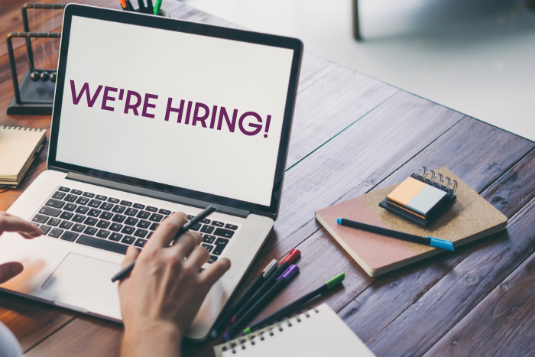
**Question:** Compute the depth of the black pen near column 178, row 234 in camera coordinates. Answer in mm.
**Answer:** Approx. 739 mm.

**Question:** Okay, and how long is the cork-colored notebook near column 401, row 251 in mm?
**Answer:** Approx. 229 mm.

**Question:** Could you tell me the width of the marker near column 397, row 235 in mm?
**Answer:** Approx. 8 mm.

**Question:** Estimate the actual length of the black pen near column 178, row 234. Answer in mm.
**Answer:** Approx. 151 mm.

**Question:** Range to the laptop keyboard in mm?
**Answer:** Approx. 822 mm.

